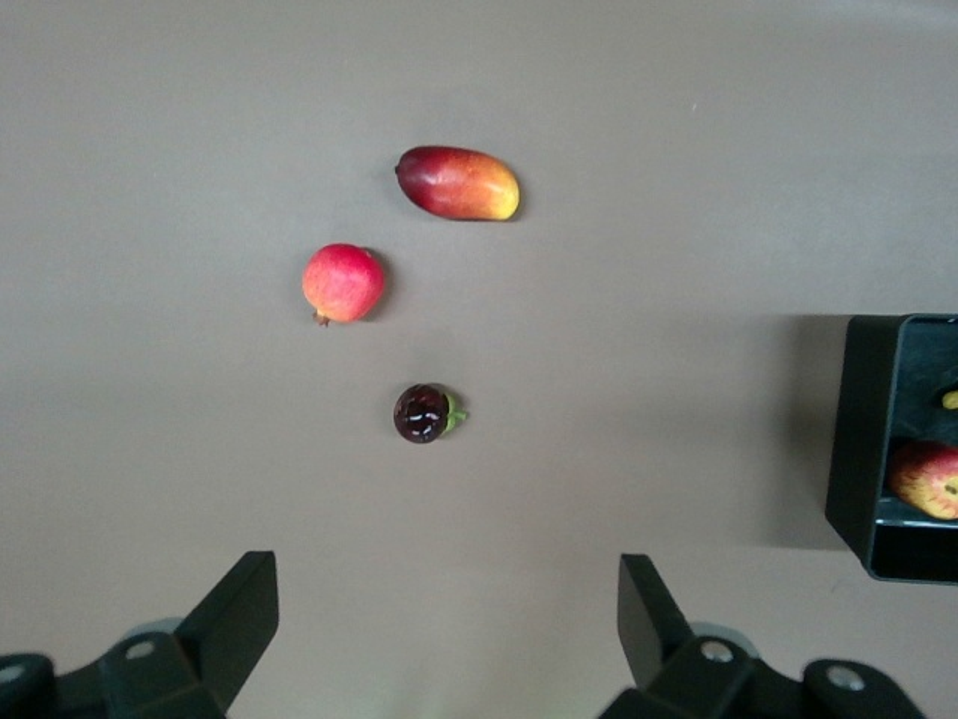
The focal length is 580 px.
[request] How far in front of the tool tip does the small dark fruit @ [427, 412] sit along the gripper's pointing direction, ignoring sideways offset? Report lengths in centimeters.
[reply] The small dark fruit @ [427, 412]: 42.9 cm.
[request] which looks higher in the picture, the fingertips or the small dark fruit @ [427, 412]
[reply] In the picture, the small dark fruit @ [427, 412] appears higher than the fingertips.
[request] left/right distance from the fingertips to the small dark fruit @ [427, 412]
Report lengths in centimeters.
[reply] About 4.8 cm to the left, I think.
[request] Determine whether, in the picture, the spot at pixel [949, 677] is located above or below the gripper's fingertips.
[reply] In the picture, the spot at pixel [949, 677] is below the gripper's fingertips.
